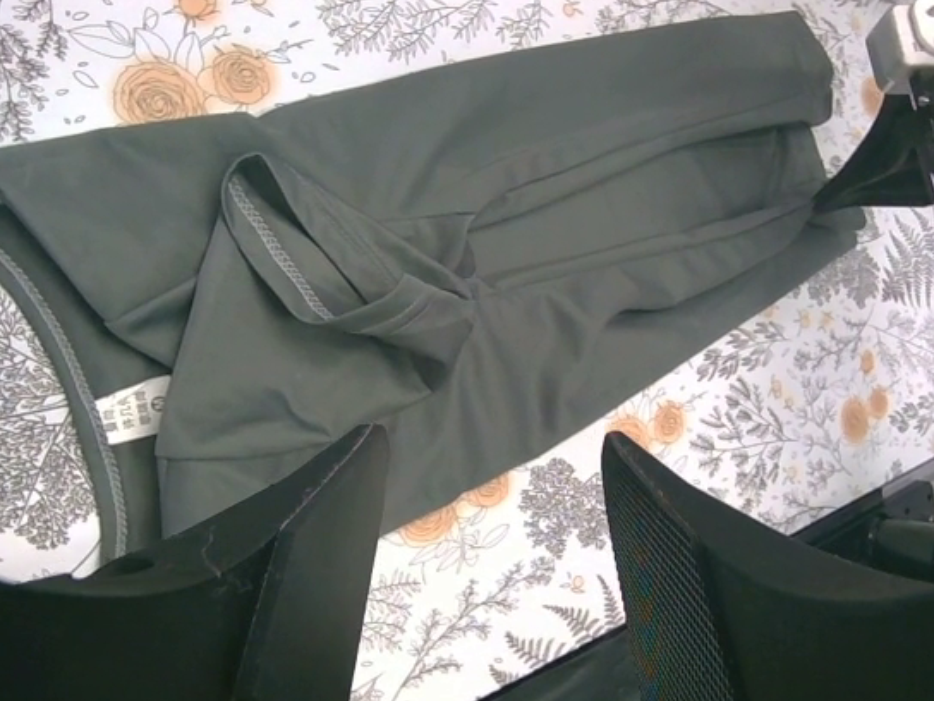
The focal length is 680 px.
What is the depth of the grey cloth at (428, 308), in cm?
37.1
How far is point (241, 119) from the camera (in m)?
0.32
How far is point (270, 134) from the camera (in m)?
0.33
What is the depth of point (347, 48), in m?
0.36
